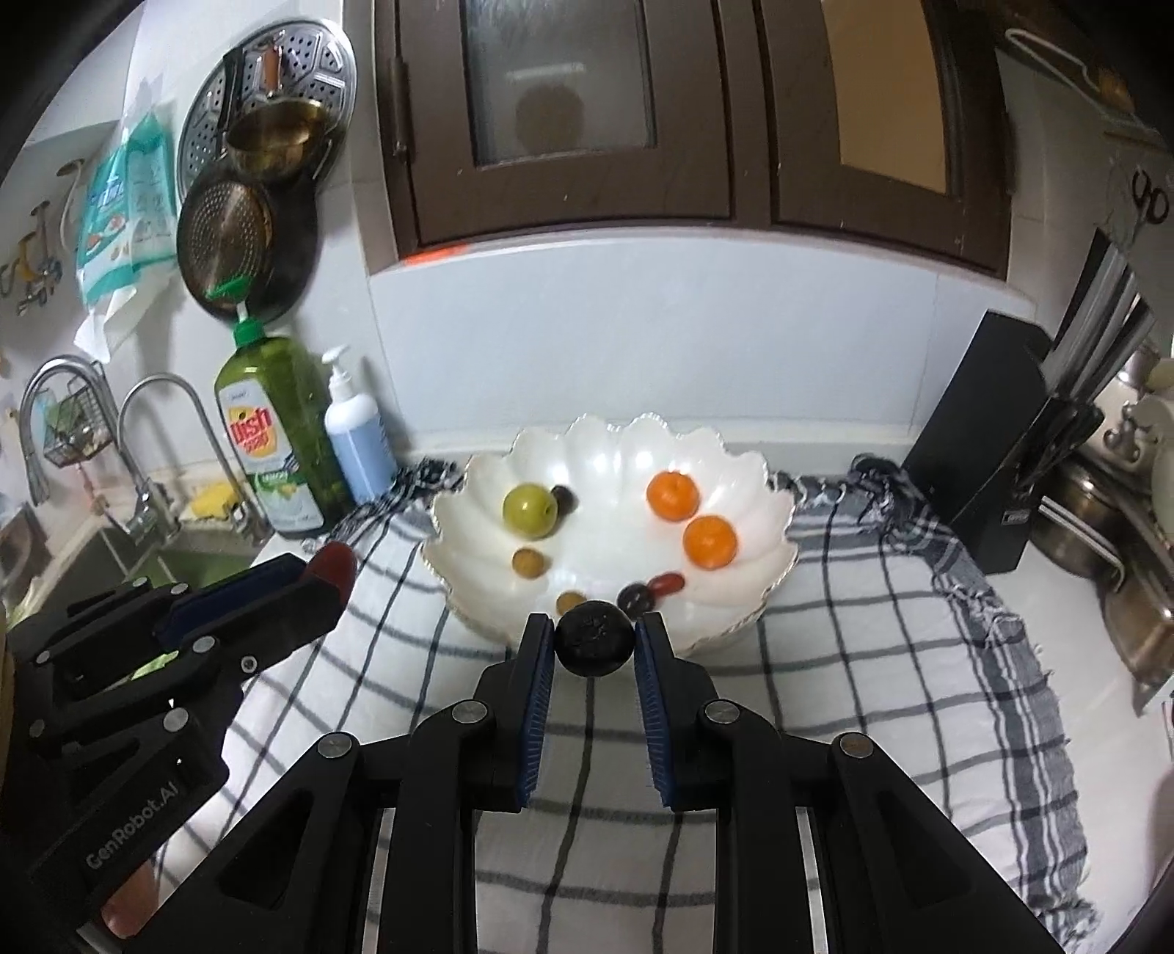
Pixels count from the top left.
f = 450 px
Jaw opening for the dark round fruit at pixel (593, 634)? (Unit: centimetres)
2
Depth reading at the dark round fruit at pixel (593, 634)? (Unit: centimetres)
12
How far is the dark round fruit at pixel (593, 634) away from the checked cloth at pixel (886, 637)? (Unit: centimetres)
29
